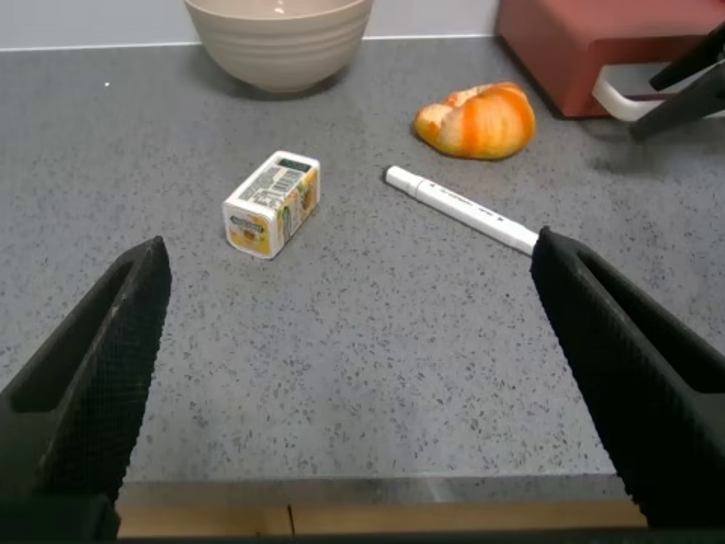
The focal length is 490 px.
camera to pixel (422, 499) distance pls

0.262 m

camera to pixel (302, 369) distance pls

0.294 m

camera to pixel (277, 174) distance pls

0.358 m

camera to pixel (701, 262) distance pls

0.375 m

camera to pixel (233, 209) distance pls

0.334 m

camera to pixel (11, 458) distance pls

0.061 m

